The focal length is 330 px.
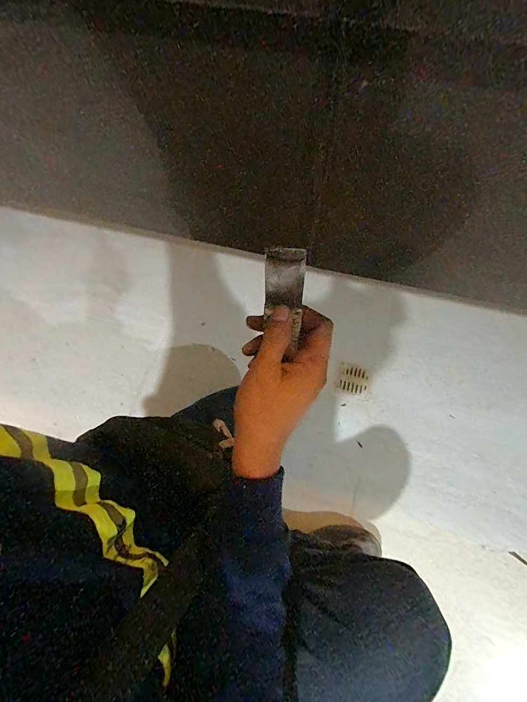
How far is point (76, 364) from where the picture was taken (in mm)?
900

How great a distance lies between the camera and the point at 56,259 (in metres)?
0.988

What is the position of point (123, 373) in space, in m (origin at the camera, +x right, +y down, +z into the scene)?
(-0.376, 0.059, 0.888)

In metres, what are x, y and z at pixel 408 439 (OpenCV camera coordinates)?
(0.345, 0.210, 0.779)

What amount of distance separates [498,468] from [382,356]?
14.05 inches

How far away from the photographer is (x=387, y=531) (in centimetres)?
72.6

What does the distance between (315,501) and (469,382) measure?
48.1cm

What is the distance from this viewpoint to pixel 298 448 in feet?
2.611

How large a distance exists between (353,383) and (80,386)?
718 mm

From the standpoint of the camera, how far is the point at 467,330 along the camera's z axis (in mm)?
878

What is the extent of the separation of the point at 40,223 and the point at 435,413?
4.079 ft

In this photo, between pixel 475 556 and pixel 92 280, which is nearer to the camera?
pixel 475 556

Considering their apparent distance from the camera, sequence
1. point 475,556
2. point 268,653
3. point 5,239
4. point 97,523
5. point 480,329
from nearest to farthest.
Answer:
point 97,523
point 268,653
point 475,556
point 480,329
point 5,239

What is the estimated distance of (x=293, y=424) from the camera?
0.287 metres

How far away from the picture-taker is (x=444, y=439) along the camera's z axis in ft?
2.549

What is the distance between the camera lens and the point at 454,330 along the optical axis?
878 mm

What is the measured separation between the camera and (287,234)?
0.861m

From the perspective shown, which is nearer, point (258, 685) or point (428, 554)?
point (258, 685)

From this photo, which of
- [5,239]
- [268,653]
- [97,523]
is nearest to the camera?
[97,523]

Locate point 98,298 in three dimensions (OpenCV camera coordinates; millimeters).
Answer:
(-474, -150, 952)

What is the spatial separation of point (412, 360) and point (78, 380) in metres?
0.881

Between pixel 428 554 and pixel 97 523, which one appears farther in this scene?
pixel 428 554

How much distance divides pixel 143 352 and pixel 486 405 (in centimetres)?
88.6
